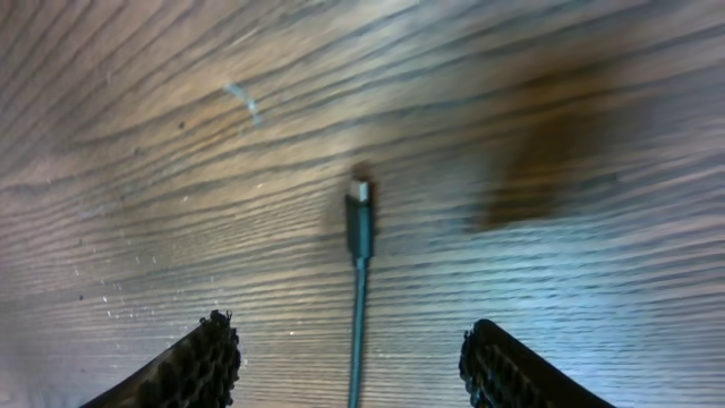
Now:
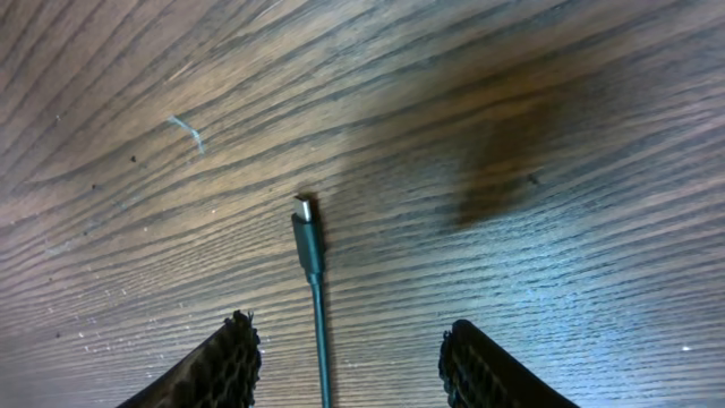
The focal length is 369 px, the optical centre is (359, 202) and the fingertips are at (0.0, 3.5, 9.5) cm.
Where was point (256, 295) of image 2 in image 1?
[294, 275]
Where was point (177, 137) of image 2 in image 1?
[231, 106]
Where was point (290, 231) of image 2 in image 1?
[339, 213]
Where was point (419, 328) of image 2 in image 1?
[463, 323]
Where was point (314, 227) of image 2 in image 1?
[369, 210]
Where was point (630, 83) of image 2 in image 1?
out of view
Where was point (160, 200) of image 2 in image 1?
[204, 169]
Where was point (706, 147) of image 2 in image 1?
out of view
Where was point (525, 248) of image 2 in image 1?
[591, 251]
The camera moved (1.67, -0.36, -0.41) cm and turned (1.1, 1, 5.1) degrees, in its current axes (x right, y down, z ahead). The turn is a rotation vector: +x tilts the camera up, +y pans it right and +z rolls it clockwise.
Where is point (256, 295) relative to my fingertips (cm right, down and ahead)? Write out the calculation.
In image 1: (294, 275)
Lens distortion: small
Corrected for the turn = (294, 275) rotated by (-1.1, -1, -5.1) degrees = (294, 288)
Parallax in x = 294 - 256 = 38 px
Pixels from centre = 294 - 359 = -65 px
Depth = (focal length · move right - pixels from centre · move ahead) / parallax = (369 · 1.67 - (-65) · (-0.41)) / 38 = (616.23 - 26.65) / 38 = 589.58 / 38 = 15.5 cm
Right of the camera = (x - centre x) · depth / focal length = (256 - 359) · 15.5 / 369 = -4.3 cm
Down from the camera = (y - centre y) · depth / focal length = (295 - 202) · 15.5 / 369 = 3.9 cm
Offset = (right, down, depth) - fingertips = (-4.3, 3.9, 15.5) - (0.0, 3.5, 9.5) = (-4.3, 0.4, 6.0) cm
Between the fingers? no
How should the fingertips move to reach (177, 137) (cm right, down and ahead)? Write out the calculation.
In image 1: (231, 106)
Lens distortion: small
Corrected for the turn = (231, 106) rotated by (-1.1, -1, -5.1) degrees = (217, 125)
Parallax in x = 217 - 177 = 40 px
Pixels from centre = 217 - 359 = -142 px
Depth = (focal length · move right - pixels from centre · move ahead) / parallax = (369 · 1.67 - (-142) · (-0.41)) / 40 = (616.23 - 58.22) / 40 = 558.01 / 40 = 14.0 cm
Right of the camera = (x - centre x) · depth / focal length = (177 - 359) · 14.0 / 369 = -6.9 cm
Down from the camera = (y - centre y) · depth / focal length = (137 - 202) · 14.0 / 369 = -2.5 cm
Offset = (right, down, depth) - fingertips = (-6.9, -2.5, 14.0) - (0.0, 3.5, 9.5) = (-6.9, -6.0, 4.5) cm
Between the fingers? no
